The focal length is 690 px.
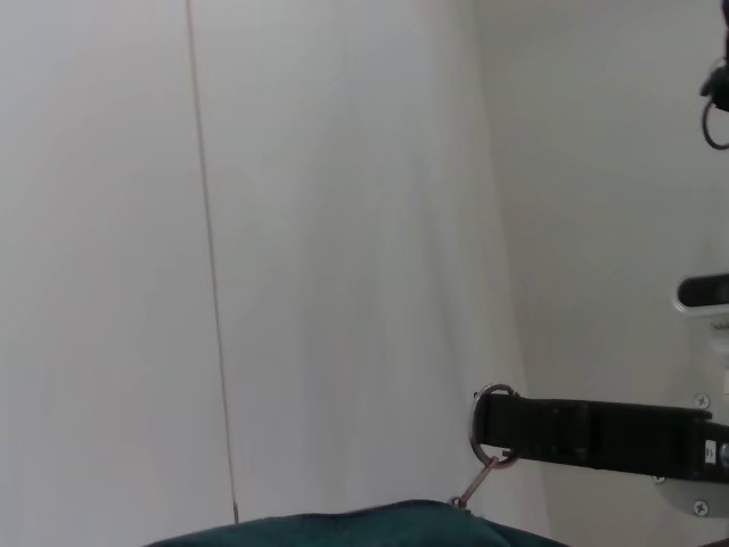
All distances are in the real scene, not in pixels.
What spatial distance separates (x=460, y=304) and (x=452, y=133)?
34.8 centimetres

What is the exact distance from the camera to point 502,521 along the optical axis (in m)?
1.17

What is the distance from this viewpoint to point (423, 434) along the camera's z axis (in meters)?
0.96

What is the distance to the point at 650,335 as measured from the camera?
1369 millimetres

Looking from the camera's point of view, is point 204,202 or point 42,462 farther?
point 204,202

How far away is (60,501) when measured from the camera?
46.0cm

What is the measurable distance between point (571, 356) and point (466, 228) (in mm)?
365

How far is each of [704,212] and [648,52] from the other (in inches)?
13.68

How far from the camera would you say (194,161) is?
0.64 metres

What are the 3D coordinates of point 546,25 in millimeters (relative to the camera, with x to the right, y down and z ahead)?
(408, -543, 1513)

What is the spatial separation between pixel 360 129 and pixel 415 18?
402 mm

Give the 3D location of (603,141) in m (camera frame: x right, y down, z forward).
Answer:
(0.507, -0.278, 1.443)

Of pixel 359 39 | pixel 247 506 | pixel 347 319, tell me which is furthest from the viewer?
pixel 359 39

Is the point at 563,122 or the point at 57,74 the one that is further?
the point at 563,122

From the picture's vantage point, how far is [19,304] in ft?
1.50

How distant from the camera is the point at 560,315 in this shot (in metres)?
1.43

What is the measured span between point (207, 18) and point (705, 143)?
1.07 m

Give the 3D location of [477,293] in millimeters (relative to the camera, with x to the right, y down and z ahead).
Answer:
(220, 31, 1264)

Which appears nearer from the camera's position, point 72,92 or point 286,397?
point 72,92

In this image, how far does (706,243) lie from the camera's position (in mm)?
1356

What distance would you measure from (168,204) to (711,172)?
3.803 feet

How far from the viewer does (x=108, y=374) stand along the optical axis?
20.07 inches

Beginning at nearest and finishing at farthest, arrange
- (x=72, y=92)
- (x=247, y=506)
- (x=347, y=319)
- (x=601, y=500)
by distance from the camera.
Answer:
(x=72, y=92), (x=247, y=506), (x=347, y=319), (x=601, y=500)
